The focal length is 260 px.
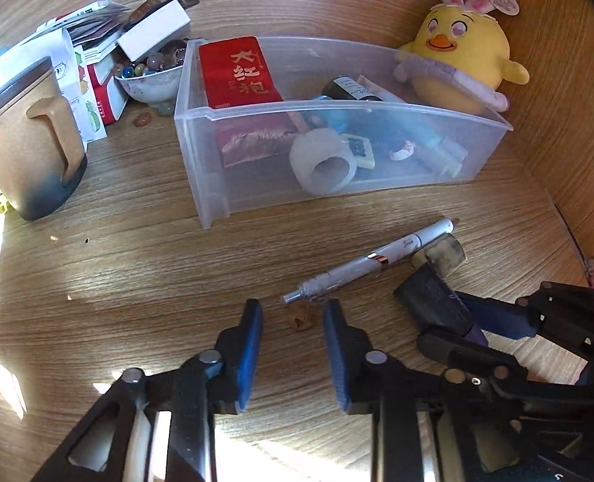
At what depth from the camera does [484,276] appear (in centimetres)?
15.5

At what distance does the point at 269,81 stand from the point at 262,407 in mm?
221

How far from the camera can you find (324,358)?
11.9 centimetres

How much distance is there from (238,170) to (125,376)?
108 millimetres

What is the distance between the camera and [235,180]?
5.34 inches

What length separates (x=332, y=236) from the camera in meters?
0.161

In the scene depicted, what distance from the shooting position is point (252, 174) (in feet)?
0.447

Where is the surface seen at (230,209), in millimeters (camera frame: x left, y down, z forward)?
(40, -19, 155)

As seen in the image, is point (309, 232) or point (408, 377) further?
point (309, 232)

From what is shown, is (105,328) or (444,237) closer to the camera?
(105,328)

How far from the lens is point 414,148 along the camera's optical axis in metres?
0.156

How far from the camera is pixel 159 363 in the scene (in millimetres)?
107

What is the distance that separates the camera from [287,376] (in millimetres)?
112

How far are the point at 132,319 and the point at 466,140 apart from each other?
0.830 ft

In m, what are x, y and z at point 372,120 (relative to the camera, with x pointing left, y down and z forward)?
(-0.040, -0.064, 0.126)

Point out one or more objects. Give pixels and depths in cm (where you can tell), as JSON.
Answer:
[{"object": "brown mug", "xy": [24, 136]}, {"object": "yellow plush chick", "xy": [461, 59], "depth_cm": 21.6}, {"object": "small brown bead", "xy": [301, 322], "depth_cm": 12.8}, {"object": "white pen", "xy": [371, 260], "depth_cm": 14.3}, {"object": "clear plastic bin", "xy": [193, 157]}, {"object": "bottle", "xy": [436, 296], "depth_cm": 11.6}]

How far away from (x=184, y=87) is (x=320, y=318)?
136 mm

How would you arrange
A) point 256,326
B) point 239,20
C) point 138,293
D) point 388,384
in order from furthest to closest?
1. point 239,20
2. point 138,293
3. point 256,326
4. point 388,384
